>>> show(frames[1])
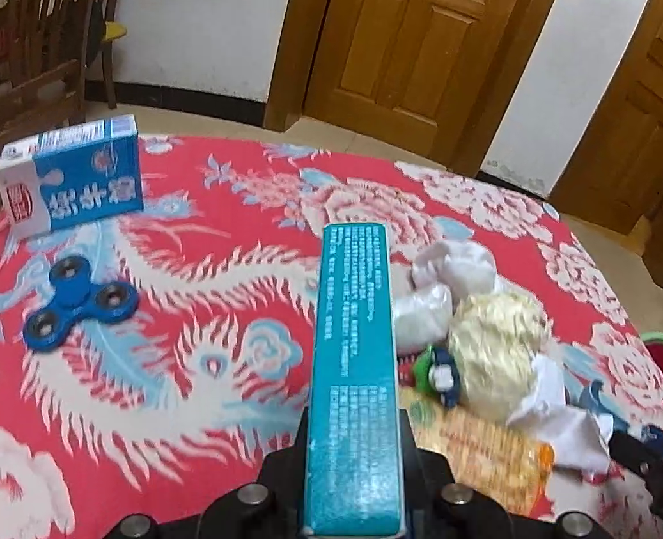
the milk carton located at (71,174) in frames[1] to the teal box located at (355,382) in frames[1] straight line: 24.4 cm.
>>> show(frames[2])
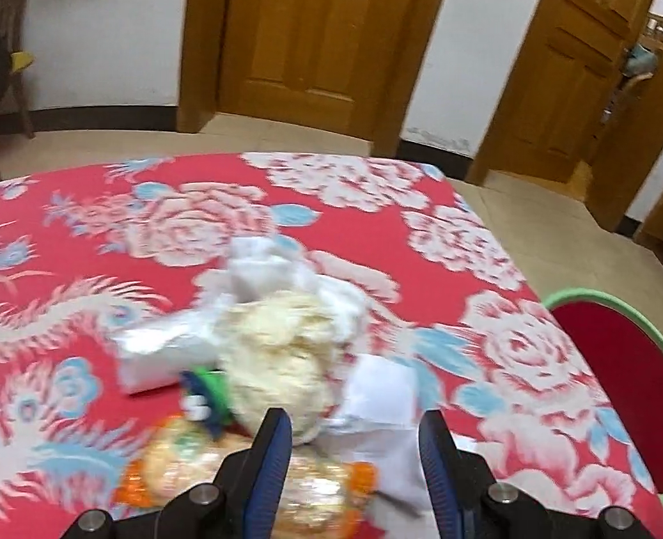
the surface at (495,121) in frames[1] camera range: 146.7 cm.
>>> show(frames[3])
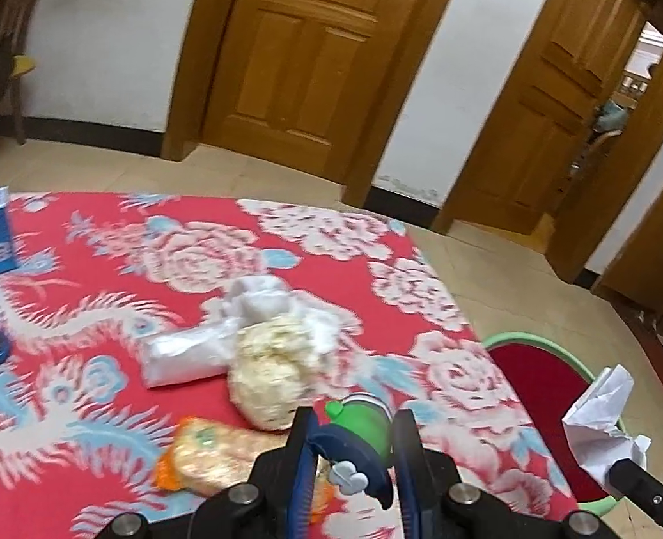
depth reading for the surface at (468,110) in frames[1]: 164.9 cm.
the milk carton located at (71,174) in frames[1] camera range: 22.0 cm.
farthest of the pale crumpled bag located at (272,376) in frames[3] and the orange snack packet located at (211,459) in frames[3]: The pale crumpled bag.
